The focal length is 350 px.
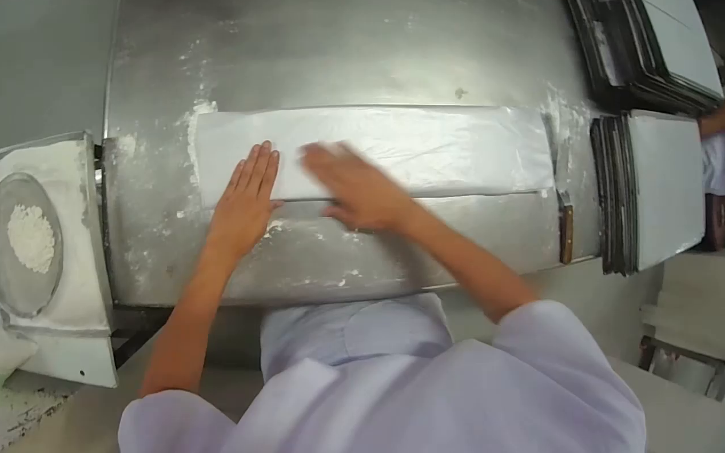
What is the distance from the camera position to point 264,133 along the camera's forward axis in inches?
19.63

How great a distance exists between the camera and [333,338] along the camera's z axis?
0.494 m

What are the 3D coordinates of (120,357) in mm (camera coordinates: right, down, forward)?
(-491, 295, 573)

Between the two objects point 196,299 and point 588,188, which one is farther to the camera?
point 588,188

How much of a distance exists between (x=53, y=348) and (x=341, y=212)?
1.892ft

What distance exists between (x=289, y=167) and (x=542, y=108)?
0.507 meters

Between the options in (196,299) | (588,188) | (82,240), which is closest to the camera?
(196,299)

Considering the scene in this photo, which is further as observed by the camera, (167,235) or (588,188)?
(588,188)

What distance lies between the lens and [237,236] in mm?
449

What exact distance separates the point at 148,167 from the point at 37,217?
23.7cm

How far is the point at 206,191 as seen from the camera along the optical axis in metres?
0.491

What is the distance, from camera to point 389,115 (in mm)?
522

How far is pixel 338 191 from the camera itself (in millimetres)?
502

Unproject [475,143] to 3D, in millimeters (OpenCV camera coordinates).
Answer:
(194, -134, 556)

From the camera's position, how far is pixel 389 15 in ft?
1.726

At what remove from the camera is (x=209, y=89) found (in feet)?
1.591

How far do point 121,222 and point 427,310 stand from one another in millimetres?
523

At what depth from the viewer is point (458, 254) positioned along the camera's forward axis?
451 millimetres

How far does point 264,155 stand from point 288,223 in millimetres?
108

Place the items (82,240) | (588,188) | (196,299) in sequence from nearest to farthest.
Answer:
(196,299) → (82,240) → (588,188)

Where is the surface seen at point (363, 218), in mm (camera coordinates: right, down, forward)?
(1, -12, 507)

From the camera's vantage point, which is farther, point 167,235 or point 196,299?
point 167,235

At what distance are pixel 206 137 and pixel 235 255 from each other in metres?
0.194
